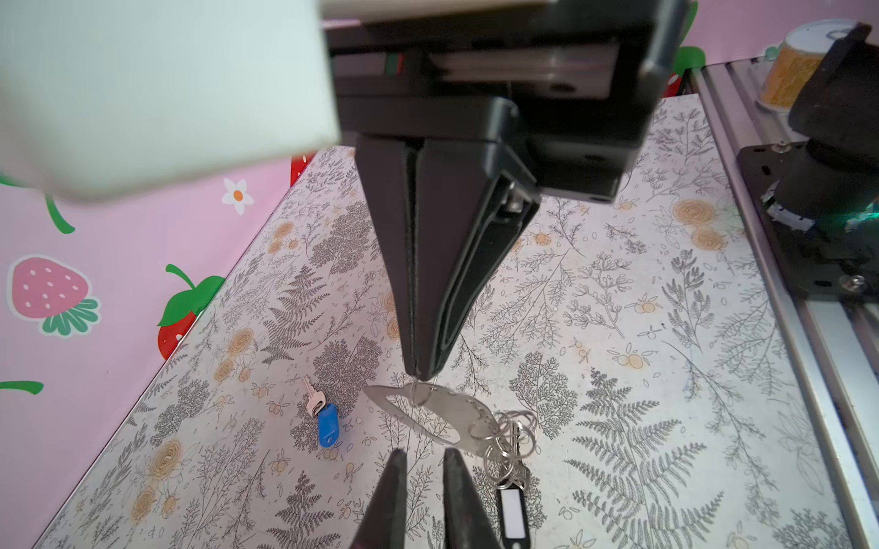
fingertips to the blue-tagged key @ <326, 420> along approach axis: 17.2cm
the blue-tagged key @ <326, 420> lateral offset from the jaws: Left 10.3cm
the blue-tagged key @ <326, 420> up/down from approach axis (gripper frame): Down 17.5cm
